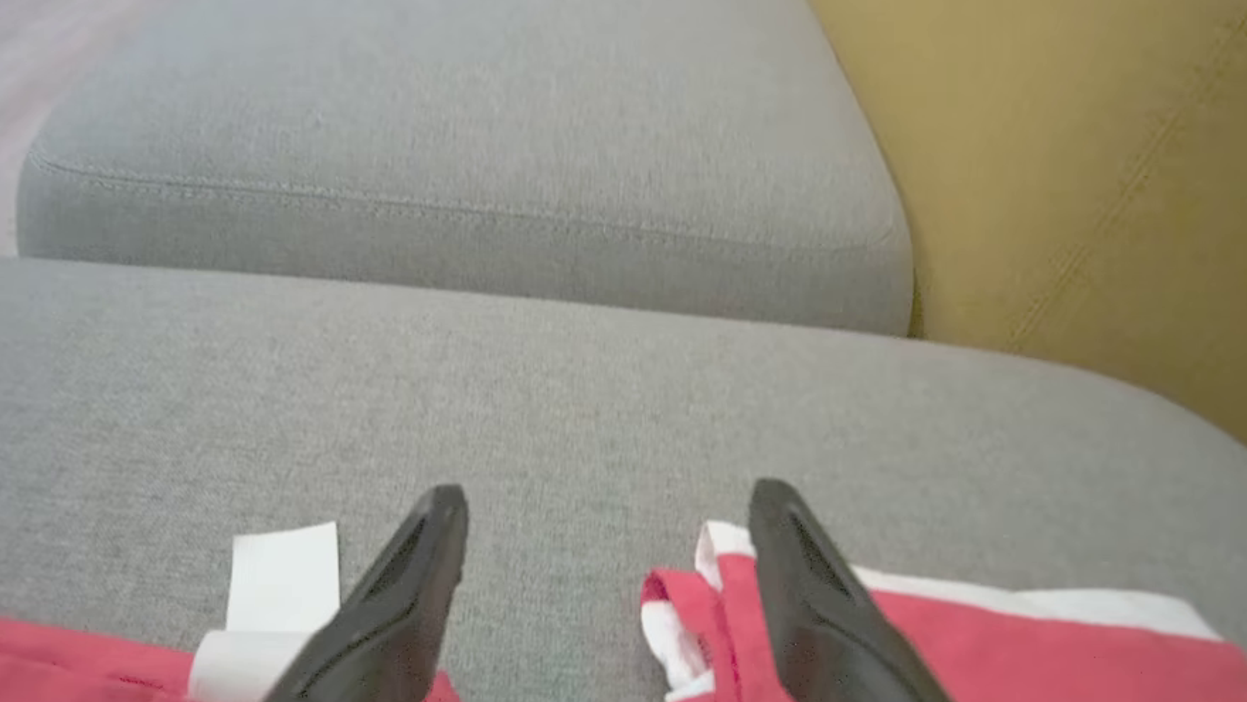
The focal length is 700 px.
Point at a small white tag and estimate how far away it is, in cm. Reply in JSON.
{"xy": [284, 563], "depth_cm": 17.7}
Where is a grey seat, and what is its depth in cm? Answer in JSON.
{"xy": [491, 91], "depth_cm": 41.9}
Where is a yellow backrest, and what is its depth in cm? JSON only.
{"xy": [1171, 67], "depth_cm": 30.0}
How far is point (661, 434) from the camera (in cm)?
23.2
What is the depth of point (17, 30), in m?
1.225
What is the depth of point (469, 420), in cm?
22.4
